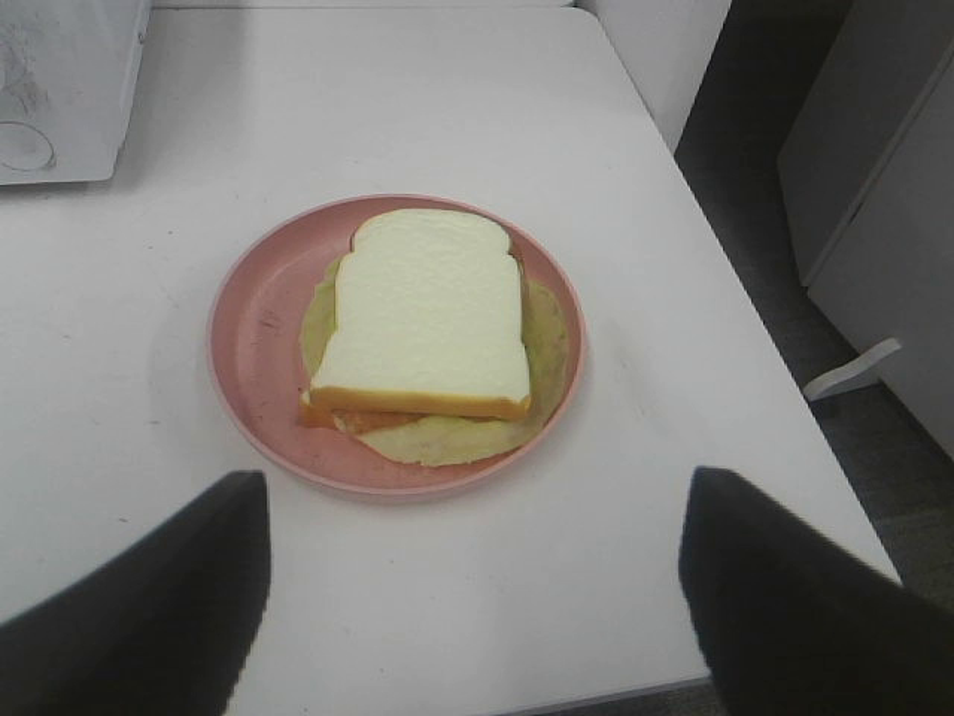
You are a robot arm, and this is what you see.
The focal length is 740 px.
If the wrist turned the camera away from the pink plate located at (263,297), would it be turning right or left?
right

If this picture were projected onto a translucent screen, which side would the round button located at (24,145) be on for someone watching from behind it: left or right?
right

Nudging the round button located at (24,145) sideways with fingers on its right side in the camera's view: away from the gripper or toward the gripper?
away from the gripper

